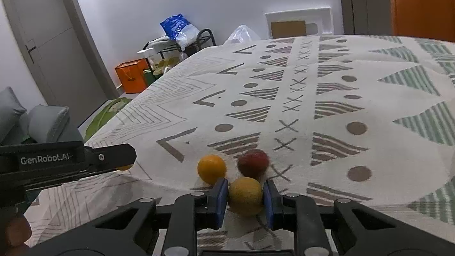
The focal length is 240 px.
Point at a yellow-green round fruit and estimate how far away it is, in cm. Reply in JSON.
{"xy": [244, 193], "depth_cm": 12.1}
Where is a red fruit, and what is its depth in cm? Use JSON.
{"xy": [253, 163], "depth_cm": 16.3}
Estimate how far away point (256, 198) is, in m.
0.121
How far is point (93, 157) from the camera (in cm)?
13.5
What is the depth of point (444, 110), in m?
0.179
